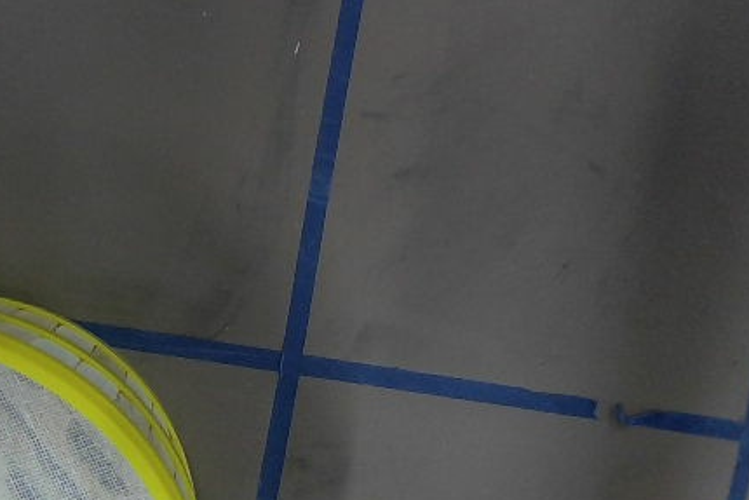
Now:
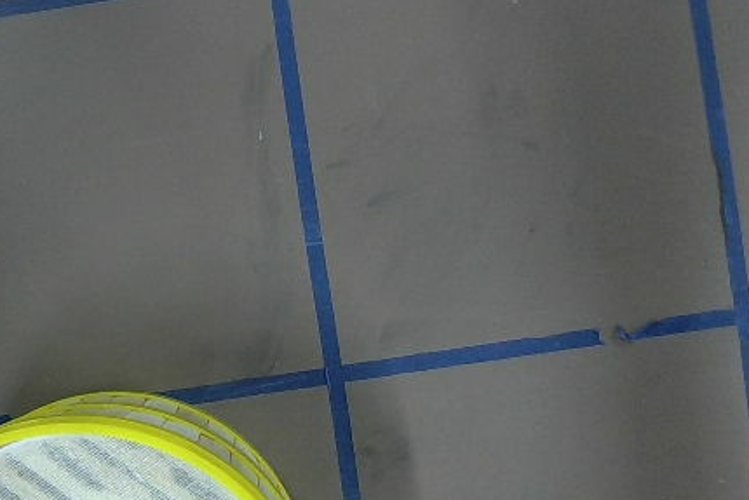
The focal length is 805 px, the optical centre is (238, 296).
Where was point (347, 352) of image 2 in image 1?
[313, 341]
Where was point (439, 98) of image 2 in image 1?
[515, 79]
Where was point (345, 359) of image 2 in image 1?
[309, 349]
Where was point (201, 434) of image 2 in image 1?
[120, 392]
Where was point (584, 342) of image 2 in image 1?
[577, 411]
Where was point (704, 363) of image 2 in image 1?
[693, 472]
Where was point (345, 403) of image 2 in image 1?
[292, 399]
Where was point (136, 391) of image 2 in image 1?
[49, 310]
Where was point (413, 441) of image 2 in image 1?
[354, 464]
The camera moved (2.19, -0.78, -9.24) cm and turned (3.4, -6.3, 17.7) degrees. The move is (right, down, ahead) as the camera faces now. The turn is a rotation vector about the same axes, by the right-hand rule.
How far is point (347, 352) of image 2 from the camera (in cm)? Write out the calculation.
Match in image 1: (313, 341)
Lens distortion: small
Corrected for the turn = (313, 341) rotated by (-3.4, 6.3, -17.7) degrees = (421, 350)
Shift in x = 421 - 347 = 74 px
Pixels from centre = 421 - 238 = 183 px
Depth = (focal length × move right - pixels from centre × move ahead) / shift = (805 × 2.19 - 183 × (-9.24)) / 74 = (1762.95 - (-1690.92)) / 74 = 3453.87 / 74 = 46.7 cm
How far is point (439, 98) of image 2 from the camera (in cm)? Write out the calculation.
Match in image 1: (515, 79)
Lens distortion: small
Corrected for the turn = (515, 79) rotated by (-3.4, 6.3, -17.7) degrees = (536, 32)
Shift in x = 536 - 439 = 97 px
Pixels from centre = 536 - 238 = 298 px
Depth = (focal length × move right - pixels from centre × move ahead) / shift = (805 × 2.19 - 298 × (-9.24)) / 97 = (1762.95 - (-2753.52)) / 97 = 4516.47 / 97 = 46.6 cm
